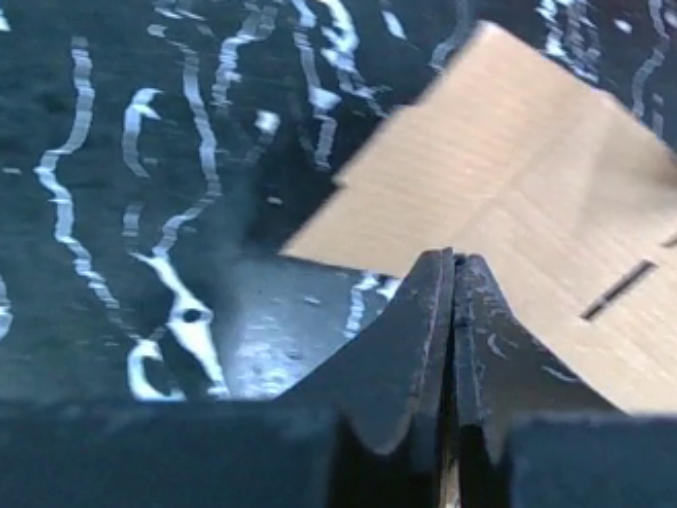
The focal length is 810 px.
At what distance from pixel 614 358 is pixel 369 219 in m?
0.094

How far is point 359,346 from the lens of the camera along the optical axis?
9.9 cm

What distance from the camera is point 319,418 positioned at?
36 millimetres

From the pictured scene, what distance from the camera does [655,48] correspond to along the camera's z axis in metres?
0.315

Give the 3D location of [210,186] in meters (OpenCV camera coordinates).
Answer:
(-0.039, -0.022, 0.259)

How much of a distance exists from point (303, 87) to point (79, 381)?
0.369ft

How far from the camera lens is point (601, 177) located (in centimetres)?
23.3

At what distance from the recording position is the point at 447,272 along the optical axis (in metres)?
0.130

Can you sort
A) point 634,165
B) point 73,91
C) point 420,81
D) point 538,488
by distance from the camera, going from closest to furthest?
1. point 538,488
2. point 634,165
3. point 73,91
4. point 420,81

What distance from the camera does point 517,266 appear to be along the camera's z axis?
24.5 cm

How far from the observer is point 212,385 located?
0.255 meters

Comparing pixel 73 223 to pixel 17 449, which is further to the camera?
pixel 73 223

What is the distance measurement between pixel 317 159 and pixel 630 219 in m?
0.104

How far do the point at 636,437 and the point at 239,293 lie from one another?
9.05 inches

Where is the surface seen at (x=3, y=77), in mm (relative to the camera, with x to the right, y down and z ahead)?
(-97, -52, 245)

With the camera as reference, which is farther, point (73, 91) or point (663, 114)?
point (663, 114)

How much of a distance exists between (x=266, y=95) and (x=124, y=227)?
0.061 meters

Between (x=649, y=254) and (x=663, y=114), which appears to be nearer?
(x=649, y=254)

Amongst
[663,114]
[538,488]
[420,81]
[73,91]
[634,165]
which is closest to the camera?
[538,488]

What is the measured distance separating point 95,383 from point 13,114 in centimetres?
8.1

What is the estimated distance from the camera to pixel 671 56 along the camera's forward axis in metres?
0.317

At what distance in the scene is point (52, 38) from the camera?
0.250 m

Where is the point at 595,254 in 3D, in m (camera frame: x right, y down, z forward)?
(0.080, 0.000, 0.243)
